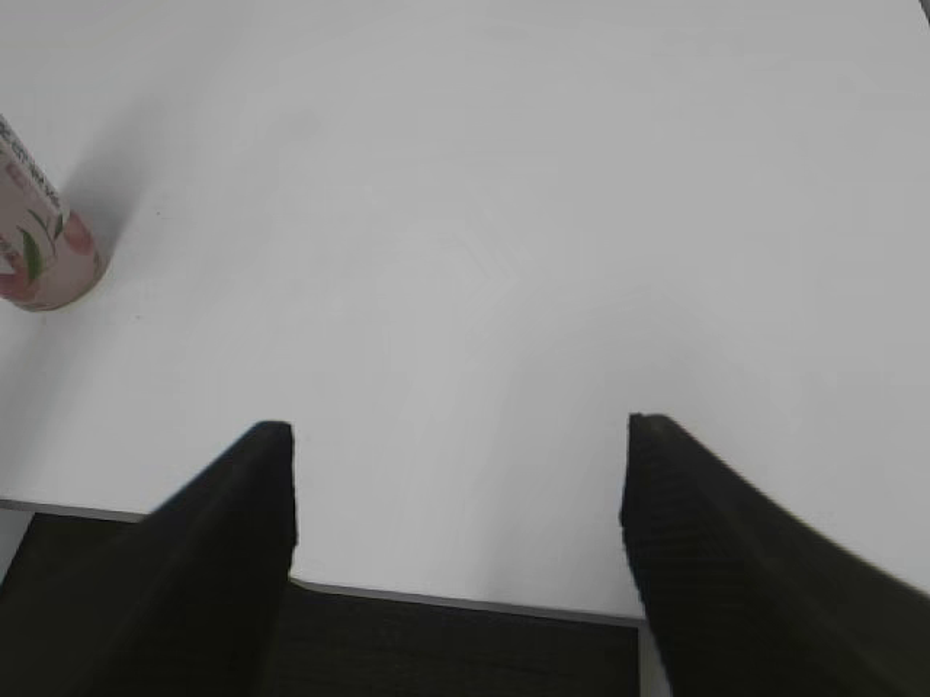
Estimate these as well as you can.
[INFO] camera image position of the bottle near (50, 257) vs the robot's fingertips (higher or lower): higher
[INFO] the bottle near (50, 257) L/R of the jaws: left
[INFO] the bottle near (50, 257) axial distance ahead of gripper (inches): 11
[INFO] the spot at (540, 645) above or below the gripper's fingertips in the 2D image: below
